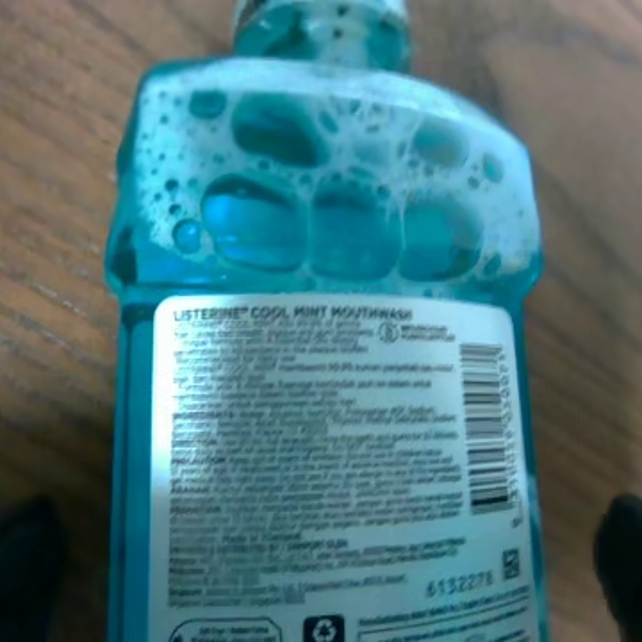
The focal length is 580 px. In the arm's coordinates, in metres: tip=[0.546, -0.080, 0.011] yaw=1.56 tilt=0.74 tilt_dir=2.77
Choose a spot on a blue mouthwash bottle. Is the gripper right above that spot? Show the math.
Blue mouthwash bottle: pixel (327, 259)
Going straight down, the gripper lands at: (318, 526)
Gap right in the image: about -0.006 m
Gap up in the image: about 0.038 m
Image right, in the arm's axes = (cos(yaw), sin(yaw)) = (cos(1.56), sin(1.56)) = (0.011, 1.000)
Image up, in the arm's axes = (-sin(yaw), cos(yaw)) = (-1.000, 0.011)
Move = gap right * image right + gap up * image up = -0.006 * (0.011, 1.000) + 0.038 * (-1.000, 0.011) = (-0.038, -0.006) m
Target = tip + move = (0.546, -0.080) + (-0.038, -0.006) = (0.508, -0.086) m
Length of the move = sqrt((-0.038)^2 + (-0.006)^2) = 0.038 m
Lined up (within 0.02 m)? 0.038 >= 0.02, so no
